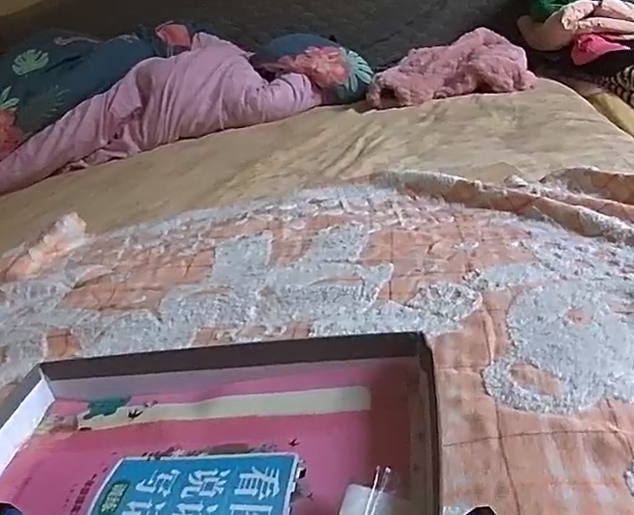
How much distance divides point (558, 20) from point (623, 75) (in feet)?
0.768

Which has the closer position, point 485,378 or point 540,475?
point 540,475

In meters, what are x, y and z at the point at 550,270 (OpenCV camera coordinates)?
(0.218, 0.006, 0.526)

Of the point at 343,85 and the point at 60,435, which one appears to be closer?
the point at 60,435

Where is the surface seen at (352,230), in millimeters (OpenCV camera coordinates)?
(42, -32, 690)

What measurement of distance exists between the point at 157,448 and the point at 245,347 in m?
0.094

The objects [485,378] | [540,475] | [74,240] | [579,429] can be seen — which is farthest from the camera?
[74,240]

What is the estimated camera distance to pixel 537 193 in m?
0.694

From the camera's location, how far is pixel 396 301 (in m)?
0.517

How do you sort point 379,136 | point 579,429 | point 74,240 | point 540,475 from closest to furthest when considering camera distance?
point 540,475, point 579,429, point 74,240, point 379,136

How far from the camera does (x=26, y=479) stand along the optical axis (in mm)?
352

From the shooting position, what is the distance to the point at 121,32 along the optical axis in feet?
6.713

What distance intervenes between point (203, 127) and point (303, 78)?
298mm

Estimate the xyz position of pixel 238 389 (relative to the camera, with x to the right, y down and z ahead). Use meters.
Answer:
(-0.055, 0.093, 0.411)

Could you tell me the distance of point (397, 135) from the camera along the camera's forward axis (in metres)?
1.117

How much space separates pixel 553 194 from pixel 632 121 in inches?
35.70

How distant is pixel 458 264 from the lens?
1.844 feet

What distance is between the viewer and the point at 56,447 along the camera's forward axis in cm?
38.4

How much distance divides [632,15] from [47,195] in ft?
5.231

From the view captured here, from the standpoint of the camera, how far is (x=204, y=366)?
41.8 cm

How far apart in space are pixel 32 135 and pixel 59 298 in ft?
3.368

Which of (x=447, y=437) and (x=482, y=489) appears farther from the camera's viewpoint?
(x=447, y=437)

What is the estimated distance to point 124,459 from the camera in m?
0.362
